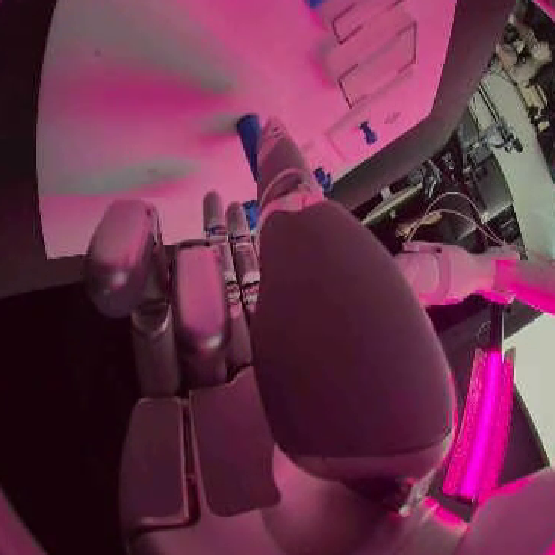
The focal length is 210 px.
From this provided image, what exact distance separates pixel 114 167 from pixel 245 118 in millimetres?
97

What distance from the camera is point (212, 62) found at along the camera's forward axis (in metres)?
0.08

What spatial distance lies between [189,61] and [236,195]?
15.5 cm

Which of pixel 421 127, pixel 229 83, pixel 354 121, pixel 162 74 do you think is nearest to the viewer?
pixel 162 74

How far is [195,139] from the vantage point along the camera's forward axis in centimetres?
12.5

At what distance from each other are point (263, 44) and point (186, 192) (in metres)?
0.13

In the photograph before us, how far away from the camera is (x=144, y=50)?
58 millimetres

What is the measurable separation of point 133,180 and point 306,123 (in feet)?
0.50

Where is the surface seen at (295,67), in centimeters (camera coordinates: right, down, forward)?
(1.0, -11.1, 10.4)

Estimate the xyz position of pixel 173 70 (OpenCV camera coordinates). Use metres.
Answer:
(-0.056, -0.083, 0.074)

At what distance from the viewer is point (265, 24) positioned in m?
0.07

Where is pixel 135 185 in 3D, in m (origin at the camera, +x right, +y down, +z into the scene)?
(-0.112, -0.053, 0.129)

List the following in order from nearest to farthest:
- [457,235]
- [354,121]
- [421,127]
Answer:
[354,121] < [421,127] < [457,235]

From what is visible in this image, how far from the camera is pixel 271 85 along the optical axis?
0.365 ft

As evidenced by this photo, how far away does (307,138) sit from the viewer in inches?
7.26

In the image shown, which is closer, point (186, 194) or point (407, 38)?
point (407, 38)

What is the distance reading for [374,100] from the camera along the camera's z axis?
156mm

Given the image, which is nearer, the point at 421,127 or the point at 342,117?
the point at 342,117

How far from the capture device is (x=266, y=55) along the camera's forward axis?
9.0 cm

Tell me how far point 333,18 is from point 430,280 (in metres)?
0.42

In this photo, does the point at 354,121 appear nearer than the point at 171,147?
No

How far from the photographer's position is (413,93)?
6.53 inches

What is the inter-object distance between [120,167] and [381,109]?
25.4 centimetres
